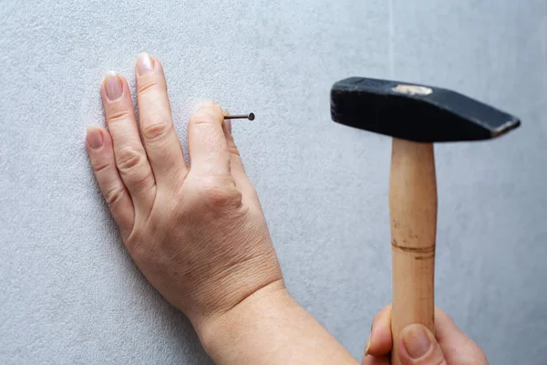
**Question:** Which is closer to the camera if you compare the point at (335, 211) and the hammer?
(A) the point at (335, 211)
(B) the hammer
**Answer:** (B)

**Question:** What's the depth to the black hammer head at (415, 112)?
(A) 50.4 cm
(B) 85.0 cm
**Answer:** (A)

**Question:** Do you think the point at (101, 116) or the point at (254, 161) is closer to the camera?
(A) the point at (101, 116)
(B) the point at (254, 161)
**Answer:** (A)

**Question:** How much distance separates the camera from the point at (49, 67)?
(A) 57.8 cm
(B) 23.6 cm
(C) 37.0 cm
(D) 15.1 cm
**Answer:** (A)

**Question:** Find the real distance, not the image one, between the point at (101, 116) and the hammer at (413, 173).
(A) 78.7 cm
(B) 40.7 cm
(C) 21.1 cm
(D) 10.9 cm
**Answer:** (C)

